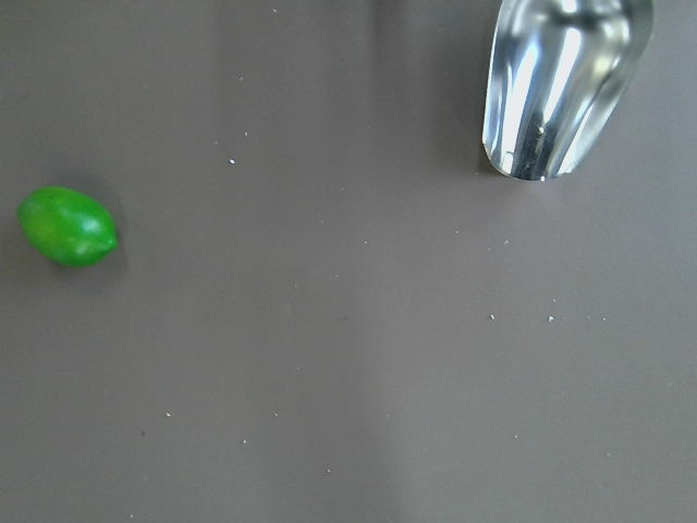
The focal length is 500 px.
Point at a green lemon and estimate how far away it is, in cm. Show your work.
Pixel: (66, 226)
Endpoints: (32, 191), (100, 259)
Size in the image = √((100 - 32)² + (259 - 191)²) = 96 px
Actual size ≈ 6.7 cm
Depth = focal length · actual size / size in the image = 500 · 6.7 / 96 = 34.9 cm
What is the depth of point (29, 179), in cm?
39.8
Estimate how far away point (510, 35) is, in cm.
33.6
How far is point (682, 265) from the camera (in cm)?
35.2
